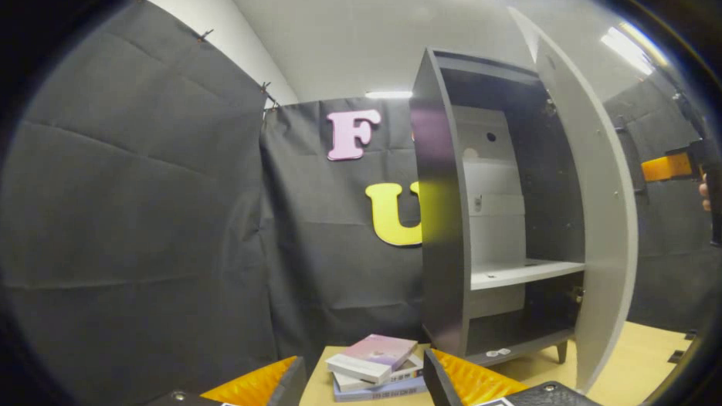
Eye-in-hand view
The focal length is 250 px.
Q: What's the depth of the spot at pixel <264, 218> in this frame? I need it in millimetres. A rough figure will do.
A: roughly 1014 millimetres
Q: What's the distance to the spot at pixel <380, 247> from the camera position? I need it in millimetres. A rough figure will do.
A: roughly 983 millimetres
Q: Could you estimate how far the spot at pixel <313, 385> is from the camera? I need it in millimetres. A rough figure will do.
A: roughly 478 millimetres
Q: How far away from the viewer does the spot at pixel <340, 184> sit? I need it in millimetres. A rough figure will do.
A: roughly 1113 millimetres
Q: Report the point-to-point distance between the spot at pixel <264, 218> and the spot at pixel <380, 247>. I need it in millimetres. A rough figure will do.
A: roughly 517 millimetres
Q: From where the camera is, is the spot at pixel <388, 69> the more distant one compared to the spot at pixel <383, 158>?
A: yes
